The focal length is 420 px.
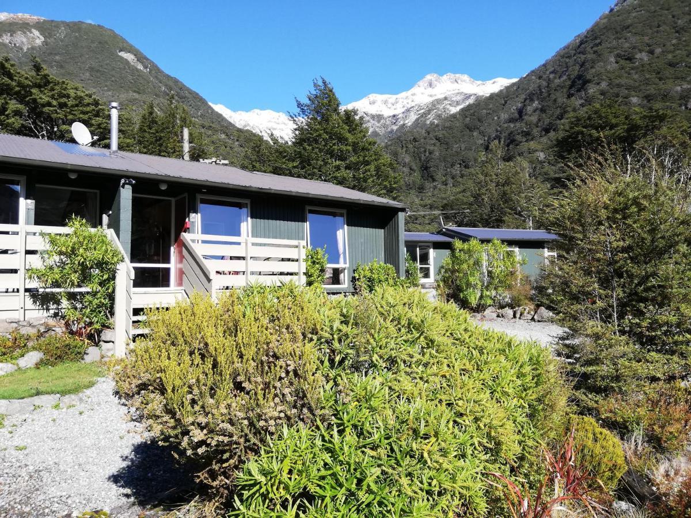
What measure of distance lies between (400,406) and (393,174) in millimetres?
35243

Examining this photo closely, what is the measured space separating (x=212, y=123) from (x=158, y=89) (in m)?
16.1

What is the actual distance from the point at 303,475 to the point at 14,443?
143 inches

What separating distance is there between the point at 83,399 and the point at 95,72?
77.9 meters

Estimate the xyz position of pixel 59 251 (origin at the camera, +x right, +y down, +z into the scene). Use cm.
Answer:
(-462, -12, 670)

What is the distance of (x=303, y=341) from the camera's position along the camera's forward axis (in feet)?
8.12

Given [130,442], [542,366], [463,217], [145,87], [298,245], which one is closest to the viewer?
[542,366]

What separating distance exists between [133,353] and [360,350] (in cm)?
139

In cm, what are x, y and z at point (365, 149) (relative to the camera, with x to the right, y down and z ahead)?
(166, -911, 3469)

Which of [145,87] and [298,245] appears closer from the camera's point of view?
[298,245]

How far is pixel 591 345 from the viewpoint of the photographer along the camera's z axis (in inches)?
188

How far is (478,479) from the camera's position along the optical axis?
94.3 inches

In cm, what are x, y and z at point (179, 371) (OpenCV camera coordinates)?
(-86, 59, 217)

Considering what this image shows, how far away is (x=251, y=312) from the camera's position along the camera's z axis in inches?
102

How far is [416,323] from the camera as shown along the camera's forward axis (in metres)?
2.81

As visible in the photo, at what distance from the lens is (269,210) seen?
10.9 m

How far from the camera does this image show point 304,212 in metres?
11.6

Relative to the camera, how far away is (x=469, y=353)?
2939mm

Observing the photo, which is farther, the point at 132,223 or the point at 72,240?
the point at 132,223

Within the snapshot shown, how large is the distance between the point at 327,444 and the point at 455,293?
1306cm

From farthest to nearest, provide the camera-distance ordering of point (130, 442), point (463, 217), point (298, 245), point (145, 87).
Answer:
point (145, 87)
point (463, 217)
point (298, 245)
point (130, 442)

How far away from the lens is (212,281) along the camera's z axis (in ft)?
20.5

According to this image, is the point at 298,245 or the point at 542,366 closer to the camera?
the point at 542,366
